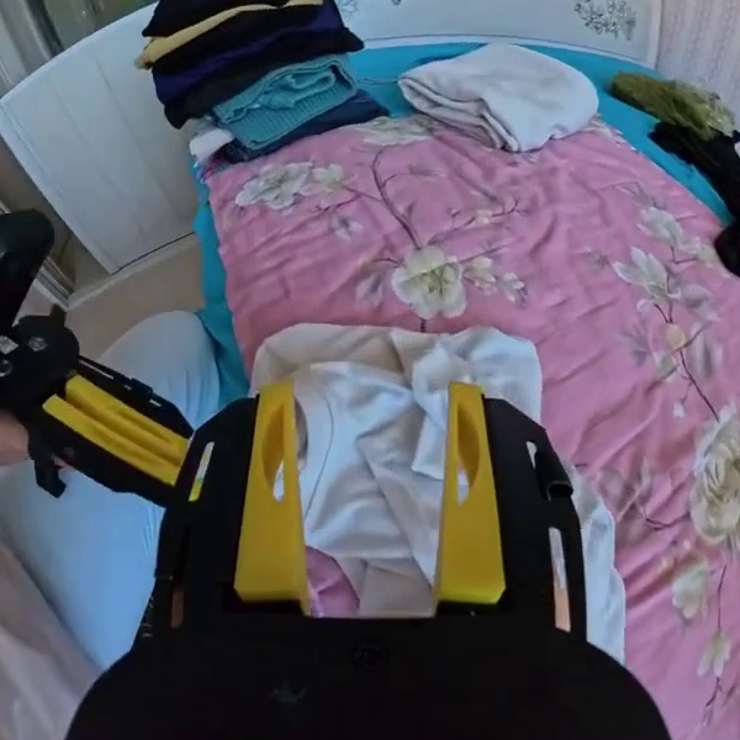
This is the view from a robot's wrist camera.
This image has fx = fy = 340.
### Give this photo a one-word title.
Laundry

### Checking: how far is the point at (107, 121) from my camera right now, in millimeters?
983 mm

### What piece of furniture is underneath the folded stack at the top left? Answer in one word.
Bed

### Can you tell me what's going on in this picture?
A black and yellow gripper is held over a rumpled white garment on a bed with a pink floral cover, with folded clothes stacked near the headboard and another gripper at the left.

### Please report the distance between the lens and the pink floral quilt at (543, 273). [millimeters]
454 mm

### Estimate the distance from the camera to the point at (211, 169). [millimeters]
721 mm

### Estimate the distance from the camera to the point at (519, 598). [millimeters]
53 mm

